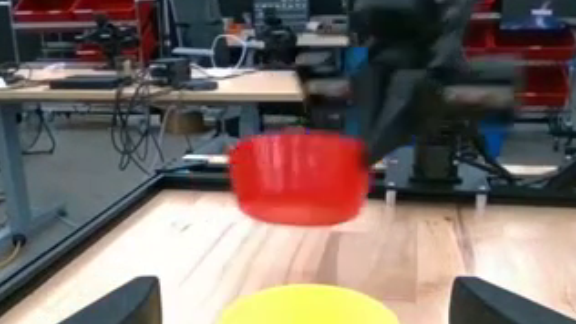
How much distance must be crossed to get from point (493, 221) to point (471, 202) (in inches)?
2.32

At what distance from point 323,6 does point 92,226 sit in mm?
3875

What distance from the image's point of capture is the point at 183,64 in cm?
230.1

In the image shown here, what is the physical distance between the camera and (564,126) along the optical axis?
3813 millimetres

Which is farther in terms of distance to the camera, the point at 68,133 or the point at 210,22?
the point at 68,133

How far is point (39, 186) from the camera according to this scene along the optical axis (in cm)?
306.2

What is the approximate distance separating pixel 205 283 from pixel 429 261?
214 millimetres

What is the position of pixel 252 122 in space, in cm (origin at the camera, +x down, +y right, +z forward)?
(-16.7, -15.9, 258.9)

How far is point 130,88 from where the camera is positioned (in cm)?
218.4

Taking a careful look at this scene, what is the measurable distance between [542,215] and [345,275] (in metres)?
0.291

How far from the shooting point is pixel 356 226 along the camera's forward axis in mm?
646

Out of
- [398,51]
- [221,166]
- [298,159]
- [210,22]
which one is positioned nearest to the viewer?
[298,159]

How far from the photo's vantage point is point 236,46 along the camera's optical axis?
316.0cm

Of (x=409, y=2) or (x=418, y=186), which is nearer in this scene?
(x=409, y=2)

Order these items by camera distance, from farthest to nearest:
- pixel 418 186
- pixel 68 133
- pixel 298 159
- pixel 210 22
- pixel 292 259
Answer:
pixel 68 133 > pixel 210 22 > pixel 418 186 > pixel 292 259 > pixel 298 159

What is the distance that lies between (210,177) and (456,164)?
0.316 meters

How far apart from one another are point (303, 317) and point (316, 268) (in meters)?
0.142

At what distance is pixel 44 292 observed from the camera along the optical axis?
488 millimetres

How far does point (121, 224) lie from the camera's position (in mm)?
642

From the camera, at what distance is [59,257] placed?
543 millimetres

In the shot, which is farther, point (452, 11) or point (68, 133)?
point (68, 133)

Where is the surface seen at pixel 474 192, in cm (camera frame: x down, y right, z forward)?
(3.7, 22.1, 71.3)

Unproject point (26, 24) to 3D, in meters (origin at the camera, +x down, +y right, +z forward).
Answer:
(-0.912, -1.742, 3.891)
